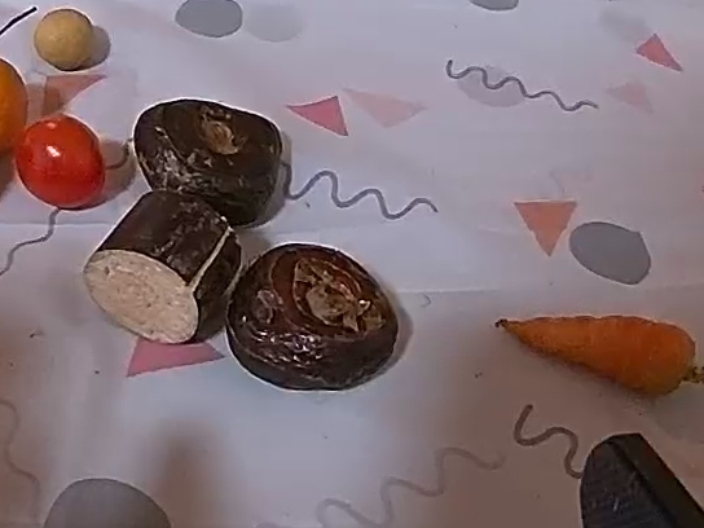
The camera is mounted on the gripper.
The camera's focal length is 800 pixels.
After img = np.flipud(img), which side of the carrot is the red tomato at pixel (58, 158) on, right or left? left
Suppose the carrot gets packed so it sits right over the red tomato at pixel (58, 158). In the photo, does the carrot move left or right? left
